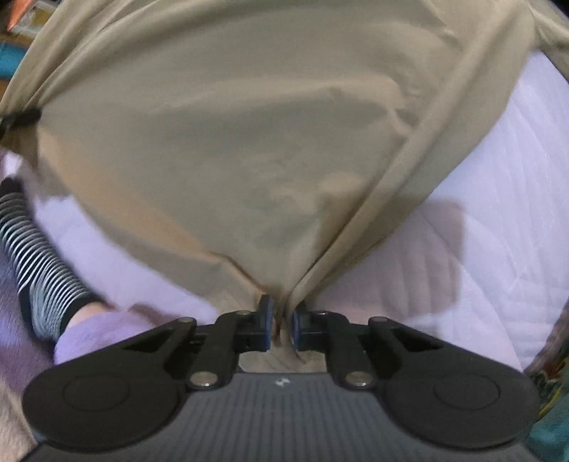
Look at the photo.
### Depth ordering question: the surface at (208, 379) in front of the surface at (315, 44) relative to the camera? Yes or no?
Yes

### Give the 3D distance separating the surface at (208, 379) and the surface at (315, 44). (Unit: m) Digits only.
0.145

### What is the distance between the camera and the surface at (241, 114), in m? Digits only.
0.118

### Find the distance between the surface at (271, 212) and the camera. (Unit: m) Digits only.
0.126

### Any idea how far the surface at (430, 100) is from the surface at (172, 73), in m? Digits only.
0.139

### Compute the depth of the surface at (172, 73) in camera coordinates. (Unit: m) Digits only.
0.120

